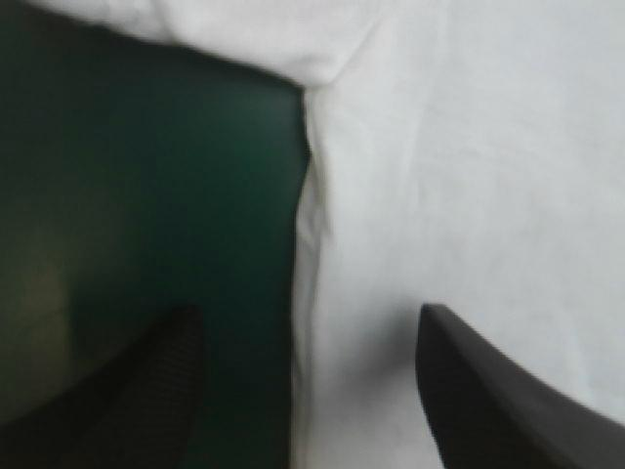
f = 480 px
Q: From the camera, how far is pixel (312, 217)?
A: Approx. 12.5 centimeters
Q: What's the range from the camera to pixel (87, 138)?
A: Approx. 11.8 centimeters
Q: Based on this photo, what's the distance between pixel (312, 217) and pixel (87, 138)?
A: Approx. 5.8 centimeters
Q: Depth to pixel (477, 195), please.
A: Approx. 13.0 centimeters
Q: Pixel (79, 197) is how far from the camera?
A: Approx. 11.9 centimeters
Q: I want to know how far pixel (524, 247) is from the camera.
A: Approx. 13.3 centimeters
